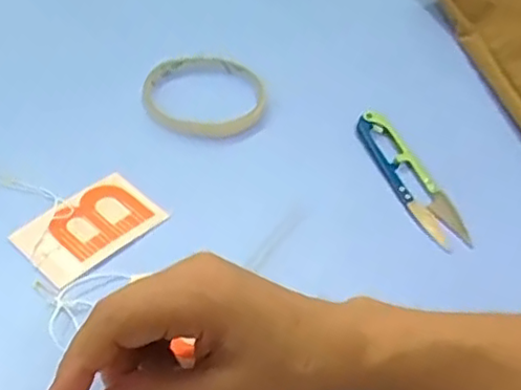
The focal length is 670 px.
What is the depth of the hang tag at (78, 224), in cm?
40.5
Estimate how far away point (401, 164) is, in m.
0.426
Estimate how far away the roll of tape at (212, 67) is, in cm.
47.8
